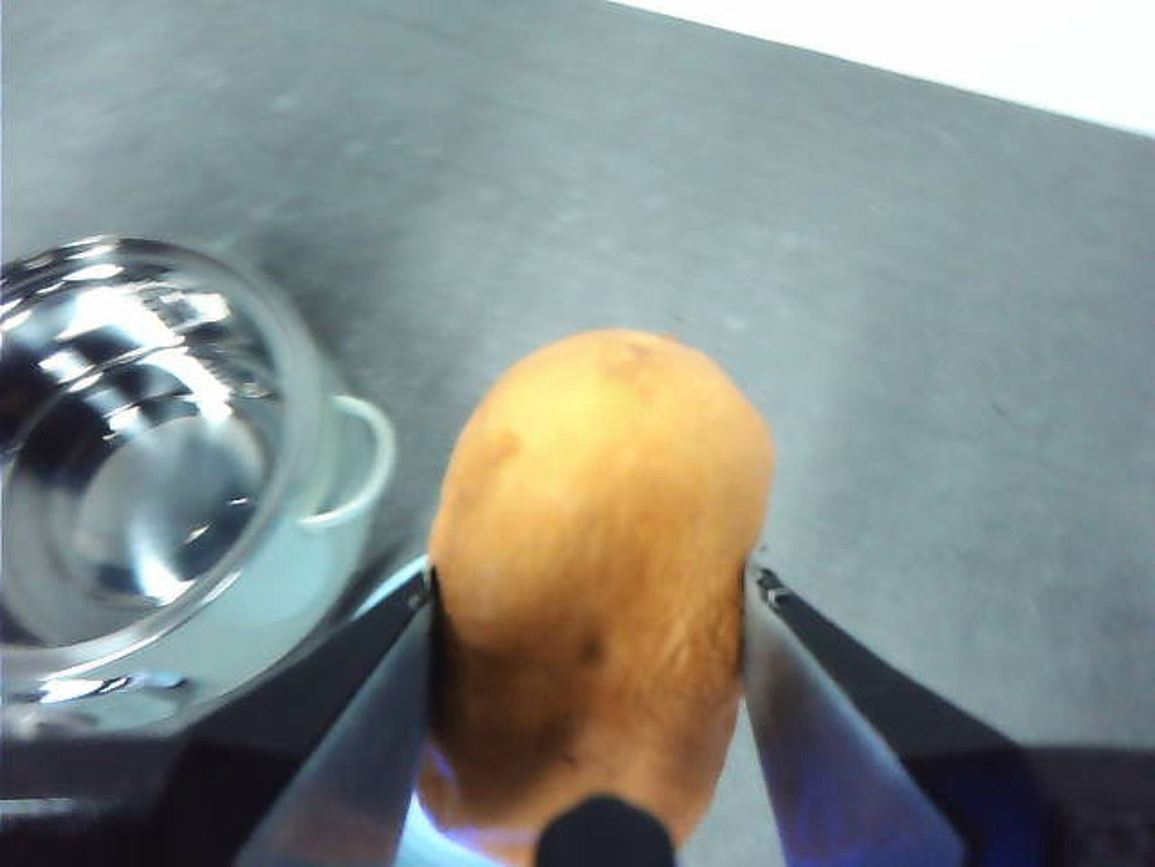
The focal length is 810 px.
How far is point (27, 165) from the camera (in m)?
0.65
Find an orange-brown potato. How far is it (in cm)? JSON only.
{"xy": [607, 488], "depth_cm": 11.2}
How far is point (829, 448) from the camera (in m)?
0.55
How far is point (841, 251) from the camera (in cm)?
60.5
